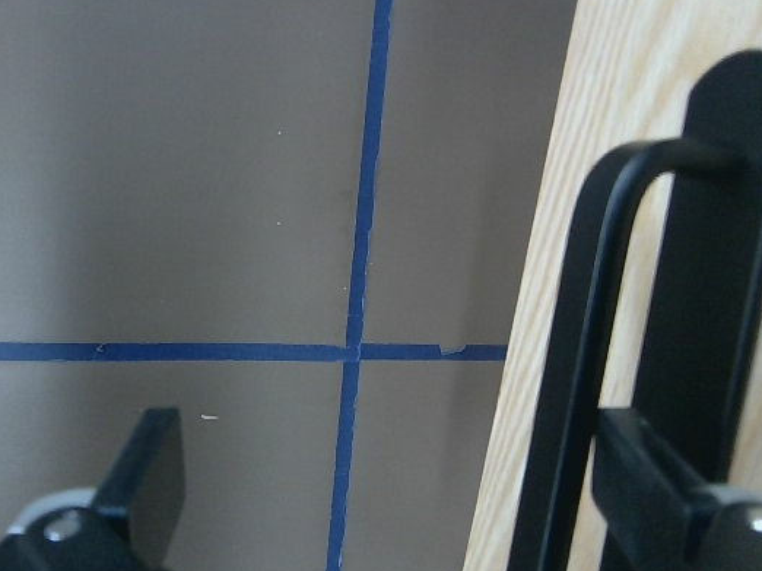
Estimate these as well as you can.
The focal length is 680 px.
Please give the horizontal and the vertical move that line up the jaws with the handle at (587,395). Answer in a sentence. For a straight-on approach to the handle at (587,395), shift the end effector 1.6 inches right and 0.6 inches up.
